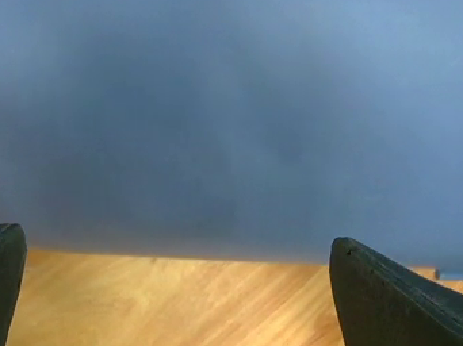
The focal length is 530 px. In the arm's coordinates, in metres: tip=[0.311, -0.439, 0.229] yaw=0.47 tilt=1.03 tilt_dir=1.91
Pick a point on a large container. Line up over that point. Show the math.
Large container: pixel (221, 53)
Spot straight below the gripper: (135, 248)
Offset right in the image ~ 0.020 m
Offset up in the image ~ 0.068 m
Image right, in the arm's axes = (cos(yaw), sin(yaw)) = (cos(0.47), sin(0.47)) = (0.892, 0.453)
Image up, in the arm's axes = (-sin(yaw), cos(yaw)) = (-0.453, 0.892)
Move = offset right * image right + offset up * image up = 0.020 * (0.892, 0.453) + 0.068 * (-0.453, 0.892) = (-0.013, 0.070) m
Target = tip + move = (0.311, -0.439) + (-0.013, 0.070) = (0.298, -0.369) m
Length of the move = sqrt((-0.013)**2 + 0.070**2) = 0.071 m
Lined up before the move (within 0.02 m)? 0.071 >= 0.02, so no
